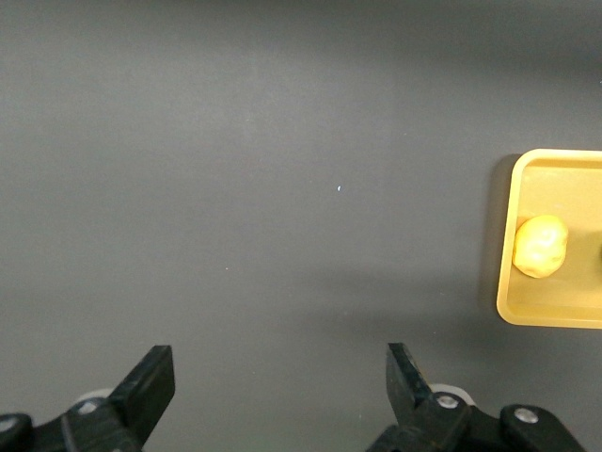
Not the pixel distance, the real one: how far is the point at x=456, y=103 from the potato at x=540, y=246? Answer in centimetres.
About 24 cm, straight-line.
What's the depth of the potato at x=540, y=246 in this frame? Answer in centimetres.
I'd say 51 cm.
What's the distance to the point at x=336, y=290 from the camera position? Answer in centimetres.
Roughly 59 cm.
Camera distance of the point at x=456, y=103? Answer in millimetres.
Looks like 537 mm.
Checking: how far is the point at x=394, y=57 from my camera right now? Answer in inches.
Roughly 21 in.
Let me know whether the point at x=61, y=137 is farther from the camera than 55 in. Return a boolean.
False
